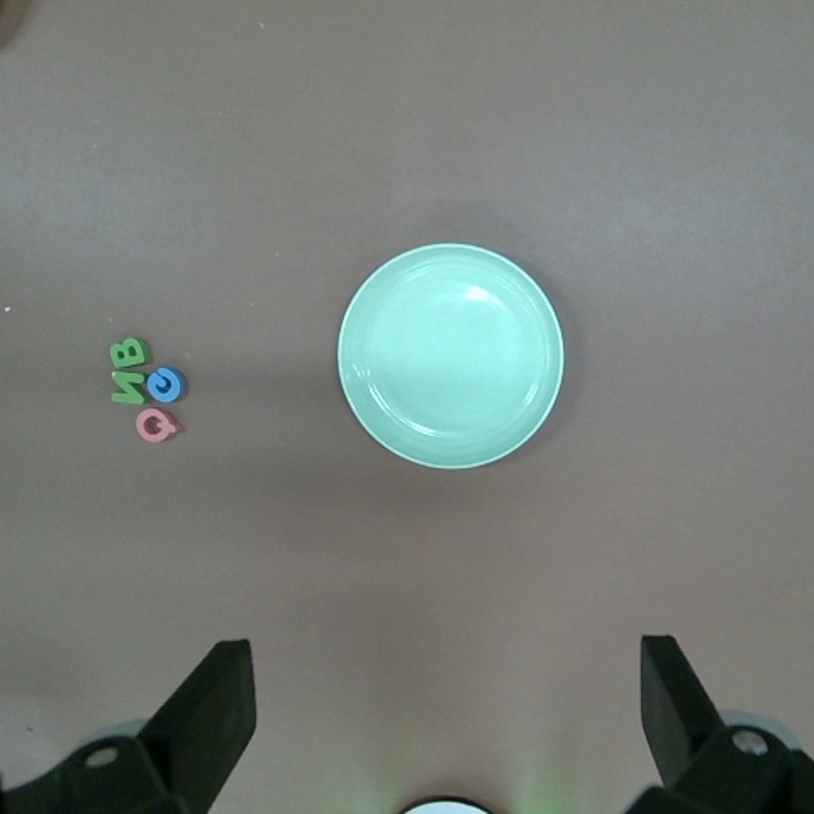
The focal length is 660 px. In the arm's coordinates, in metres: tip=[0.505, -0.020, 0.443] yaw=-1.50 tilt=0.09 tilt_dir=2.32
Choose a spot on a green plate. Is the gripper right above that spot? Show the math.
Green plate: pixel (450, 338)
Spot straight below the gripper: (508, 391)
Error right in the picture ≈ -0.052 m
Error up in the picture ≈ 0.050 m
Picture right, in the arm's axes = (cos(yaw), sin(yaw)) = (cos(-1.50), sin(-1.50)) = (0.071, -0.997)
Picture up, in the arm's axes = (-sin(yaw), cos(yaw)) = (0.997, 0.071)
Move = error right × picture right + error up × picture up = -0.052 × (0.071, -0.997) + 0.050 × (0.997, 0.071) = (0.046, 0.055) m
New position = tip + move = (0.505, -0.020) + (0.046, 0.055) = (0.551, 0.035) m
Length of the move = √(0.046² + 0.055²) = 0.072 m
Lined up (within 0.02 m)? 0.072 ≥ 0.02, so no
